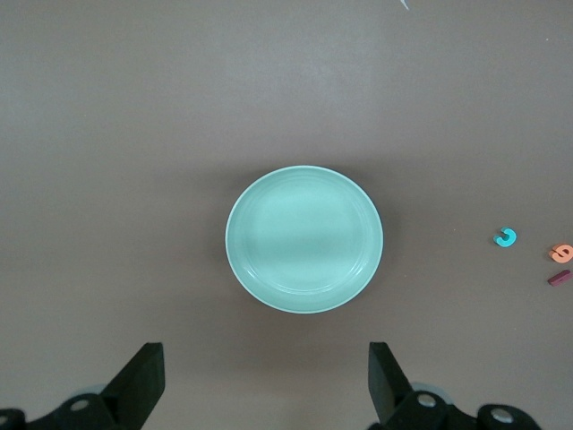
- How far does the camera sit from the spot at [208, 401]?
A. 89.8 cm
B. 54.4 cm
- B
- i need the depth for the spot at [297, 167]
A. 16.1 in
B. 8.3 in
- A
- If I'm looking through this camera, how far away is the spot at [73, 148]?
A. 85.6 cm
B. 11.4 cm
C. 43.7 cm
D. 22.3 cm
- C
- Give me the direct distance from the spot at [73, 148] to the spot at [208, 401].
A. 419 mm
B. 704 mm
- A
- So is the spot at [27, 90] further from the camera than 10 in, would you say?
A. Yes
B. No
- A
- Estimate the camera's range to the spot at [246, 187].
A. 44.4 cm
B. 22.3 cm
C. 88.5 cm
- A
